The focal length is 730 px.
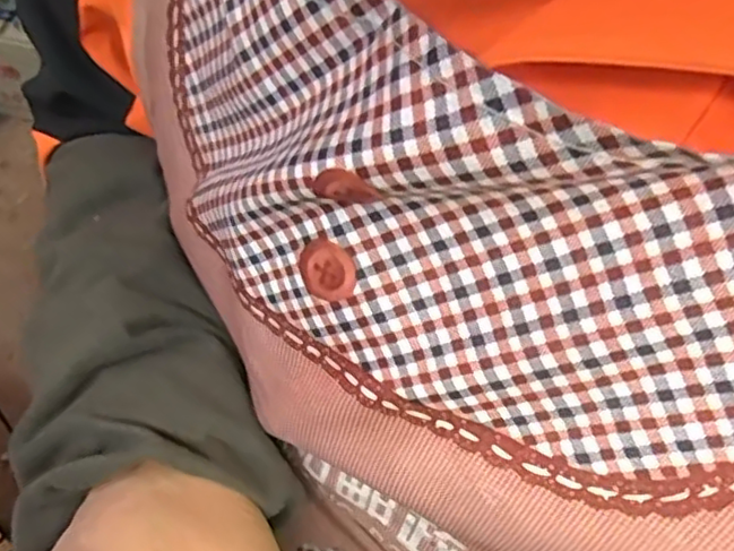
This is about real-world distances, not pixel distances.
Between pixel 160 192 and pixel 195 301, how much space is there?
0.234ft

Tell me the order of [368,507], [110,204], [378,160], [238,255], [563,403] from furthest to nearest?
[110,204], [368,507], [238,255], [563,403], [378,160]

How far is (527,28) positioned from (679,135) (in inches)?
1.53

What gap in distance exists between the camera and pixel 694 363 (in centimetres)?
15.7

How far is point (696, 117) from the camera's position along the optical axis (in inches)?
6.11

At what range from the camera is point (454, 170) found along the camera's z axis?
146 millimetres

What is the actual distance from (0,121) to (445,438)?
1.521 m

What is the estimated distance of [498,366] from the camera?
0.568 ft

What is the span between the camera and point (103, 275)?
0.902 ft

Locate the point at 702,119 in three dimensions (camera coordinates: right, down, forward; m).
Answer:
(0.065, -0.030, 0.155)

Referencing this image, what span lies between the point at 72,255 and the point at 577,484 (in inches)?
8.53

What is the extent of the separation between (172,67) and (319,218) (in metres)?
0.095

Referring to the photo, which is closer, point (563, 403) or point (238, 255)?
point (563, 403)

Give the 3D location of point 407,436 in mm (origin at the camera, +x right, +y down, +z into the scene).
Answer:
(11, 43, 195)

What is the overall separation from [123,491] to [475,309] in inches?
5.03

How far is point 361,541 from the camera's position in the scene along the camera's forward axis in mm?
281

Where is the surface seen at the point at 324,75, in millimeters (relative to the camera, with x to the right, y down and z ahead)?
(-11, -47, 178)

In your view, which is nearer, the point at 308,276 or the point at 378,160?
the point at 378,160

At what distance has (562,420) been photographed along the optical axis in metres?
0.175

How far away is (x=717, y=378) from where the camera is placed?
0.511ft

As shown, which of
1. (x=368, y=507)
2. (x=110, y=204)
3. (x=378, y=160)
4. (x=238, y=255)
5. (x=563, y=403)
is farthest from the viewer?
(x=110, y=204)

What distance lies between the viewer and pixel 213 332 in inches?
10.69

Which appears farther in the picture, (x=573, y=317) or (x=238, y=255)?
(x=238, y=255)
